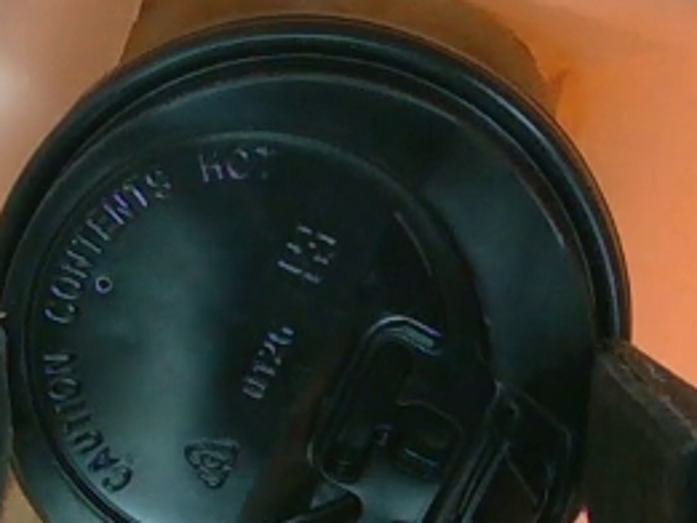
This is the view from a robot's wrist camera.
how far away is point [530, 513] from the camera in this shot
145mm.
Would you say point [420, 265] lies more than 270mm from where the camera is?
No.
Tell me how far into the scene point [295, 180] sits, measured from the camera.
141mm.
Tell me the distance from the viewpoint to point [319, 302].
143mm.
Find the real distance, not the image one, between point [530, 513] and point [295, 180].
51mm.
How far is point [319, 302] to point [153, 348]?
22mm.
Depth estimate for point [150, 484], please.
147mm.
